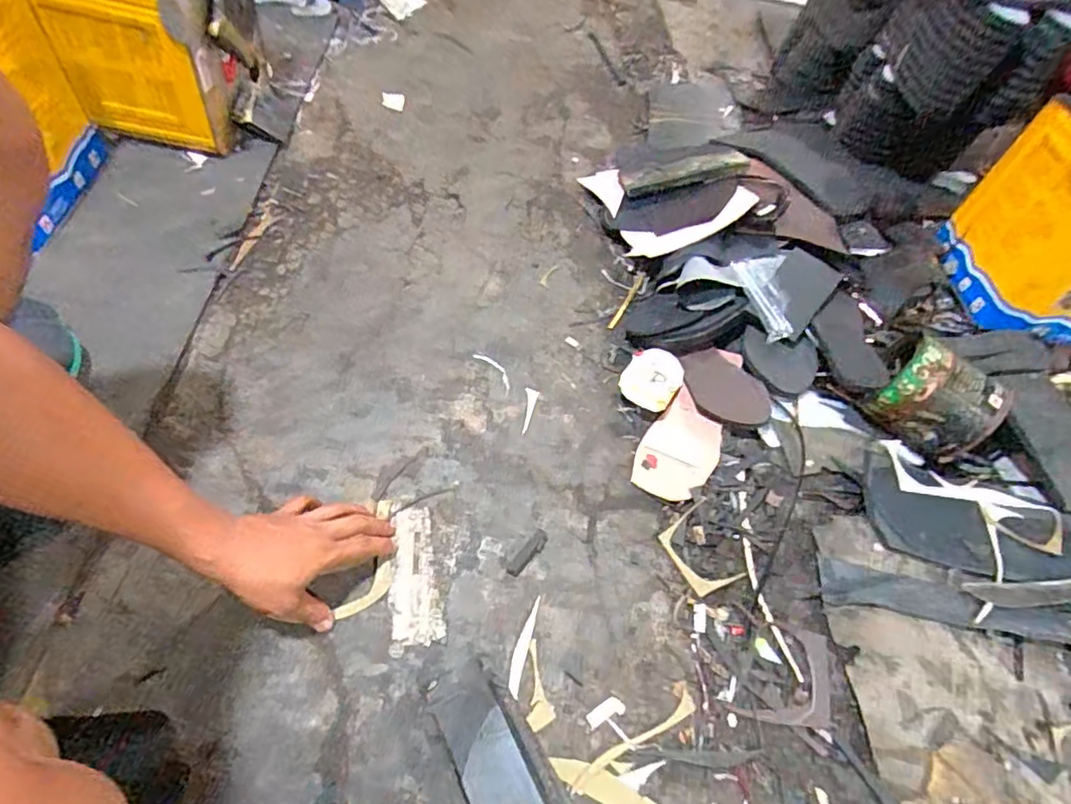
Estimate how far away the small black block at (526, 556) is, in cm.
61.3
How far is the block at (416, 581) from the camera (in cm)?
58.9
